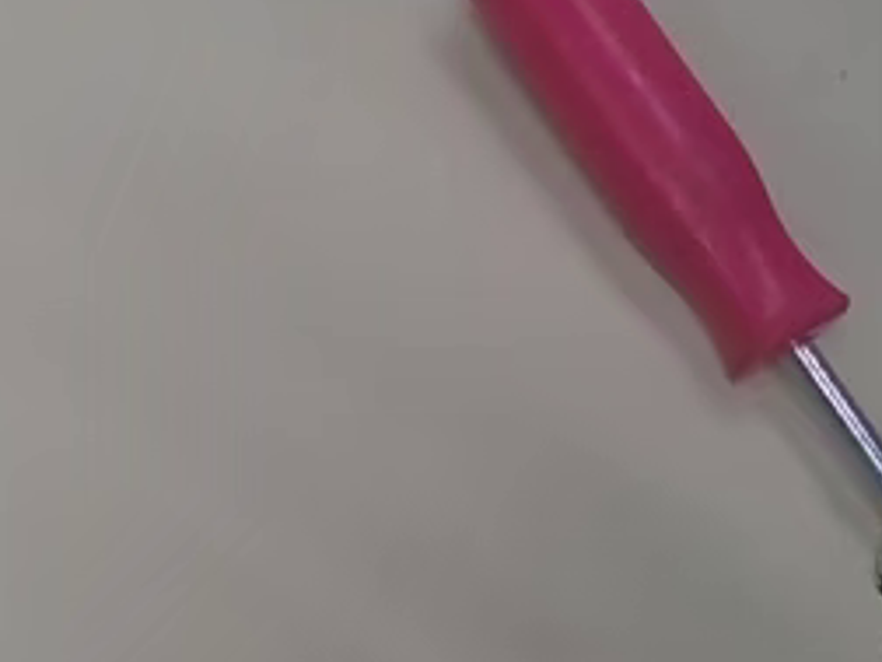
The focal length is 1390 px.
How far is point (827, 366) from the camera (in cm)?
21.5
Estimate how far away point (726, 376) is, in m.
0.221
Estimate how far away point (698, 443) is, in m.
0.218
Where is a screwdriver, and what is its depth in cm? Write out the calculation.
Position in the image: (670, 173)
Endpoints: (652, 264), (764, 185)
Apparent size = √((764 - 652)² + (264 - 185)²) = 137 px
Real size ≈ 2.0 cm
Distance from the camera = focal length · real size / apparent size = 1390 · 2.0 / 137 = 20.3 cm
